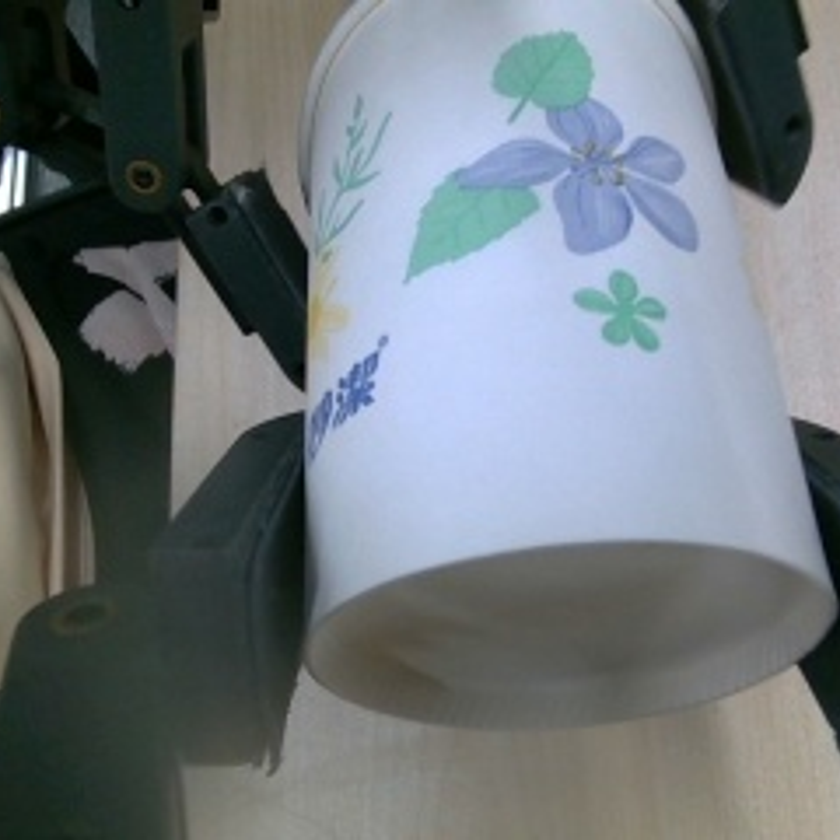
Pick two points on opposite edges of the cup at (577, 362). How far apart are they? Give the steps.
True span ≈ 4.3 cm
Opposite edges: (314, 365), (773, 361)
Span in the image = sqrt((773 - 314)^2 + (365 - 361)^2) = 459 px
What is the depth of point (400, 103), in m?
0.077
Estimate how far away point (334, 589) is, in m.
0.063
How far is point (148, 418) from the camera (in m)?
0.301
